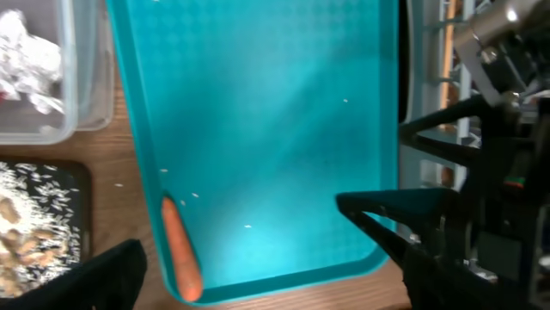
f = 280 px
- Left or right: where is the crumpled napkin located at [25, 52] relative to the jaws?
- Left
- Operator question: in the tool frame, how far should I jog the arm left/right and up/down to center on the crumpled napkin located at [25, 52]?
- Left 22.8 cm, up 4.6 cm
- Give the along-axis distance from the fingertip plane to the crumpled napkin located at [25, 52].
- Approx. 19.5 cm
